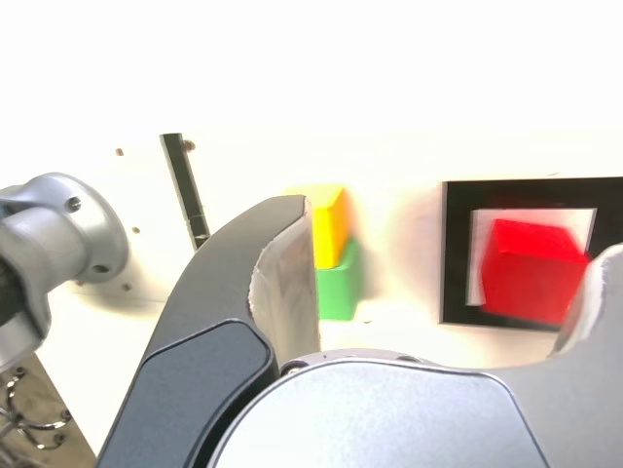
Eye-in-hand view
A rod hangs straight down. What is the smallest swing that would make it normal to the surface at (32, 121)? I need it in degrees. 0
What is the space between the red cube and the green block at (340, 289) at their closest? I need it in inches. 2.9
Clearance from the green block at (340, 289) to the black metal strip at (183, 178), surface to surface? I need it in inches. 4.0
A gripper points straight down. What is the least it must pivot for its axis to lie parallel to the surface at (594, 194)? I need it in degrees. 89
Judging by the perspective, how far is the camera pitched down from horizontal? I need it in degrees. 58
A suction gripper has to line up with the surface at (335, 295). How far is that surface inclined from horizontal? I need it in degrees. 8
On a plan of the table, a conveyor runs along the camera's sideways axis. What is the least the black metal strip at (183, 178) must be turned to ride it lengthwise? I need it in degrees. 81
